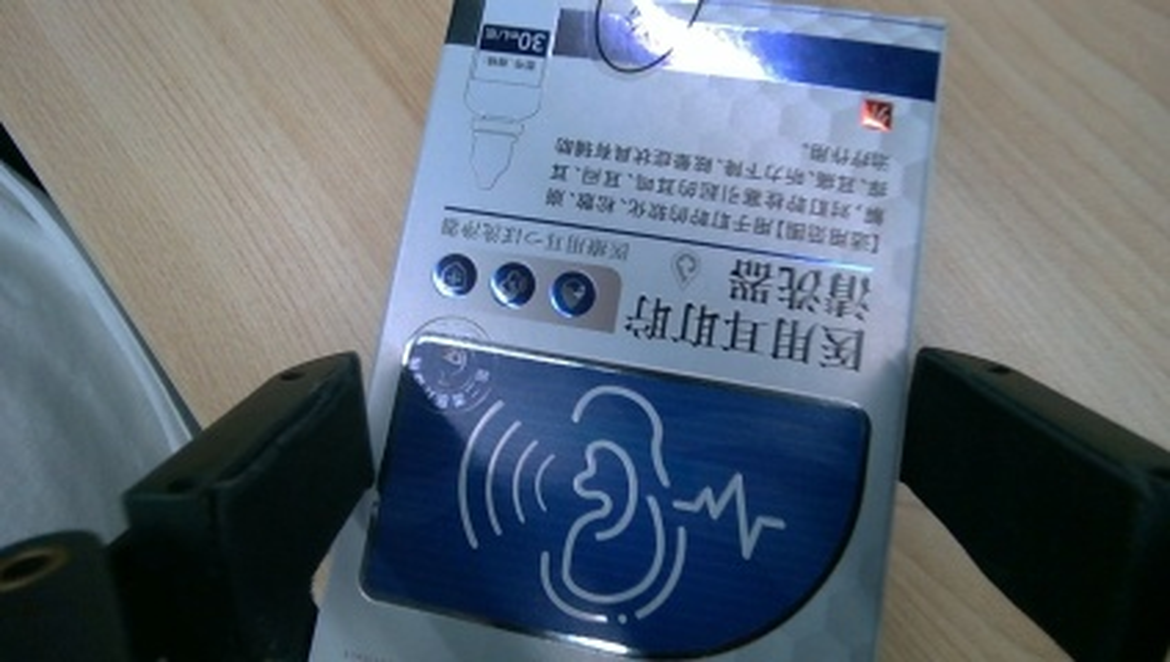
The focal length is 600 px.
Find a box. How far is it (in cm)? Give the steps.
Location: (649, 343)
Edge pixels: (387, 315), (909, 368)
Size in pixels = sqrt((909 - 387)**2 + (368 - 315)**2) = 525 px
Physical size ~ 8.4 cm
Distance = focal length * physical size / size in pixels = 600 * 8.4 / 525 = 9.6 cm
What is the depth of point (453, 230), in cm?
10.1
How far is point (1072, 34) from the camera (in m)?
0.135
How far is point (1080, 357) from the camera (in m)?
0.126
